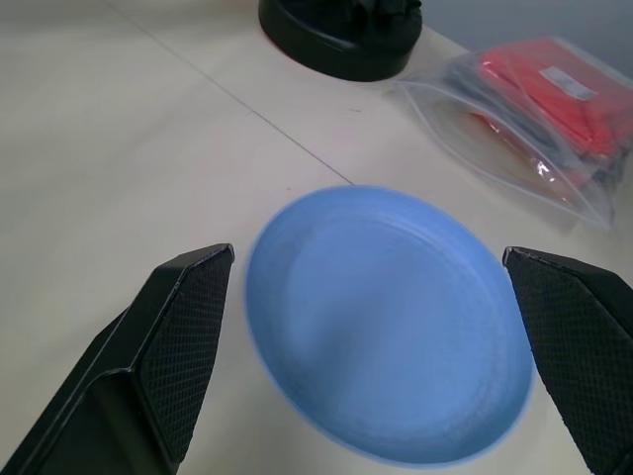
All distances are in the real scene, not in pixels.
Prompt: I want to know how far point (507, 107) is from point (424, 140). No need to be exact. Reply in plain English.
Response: Approximately 0.09 metres.

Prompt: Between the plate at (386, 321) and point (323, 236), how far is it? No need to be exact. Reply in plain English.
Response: The distance is about 0.08 metres.

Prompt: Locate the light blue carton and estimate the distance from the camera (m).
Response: There isn't a light blue carton in this view.

